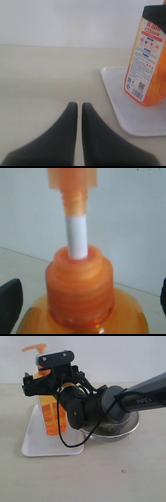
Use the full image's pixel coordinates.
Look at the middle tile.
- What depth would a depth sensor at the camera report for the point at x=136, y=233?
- About 37.2 cm.
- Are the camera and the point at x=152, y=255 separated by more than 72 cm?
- No.
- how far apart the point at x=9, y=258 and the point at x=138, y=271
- About 46.9 cm.
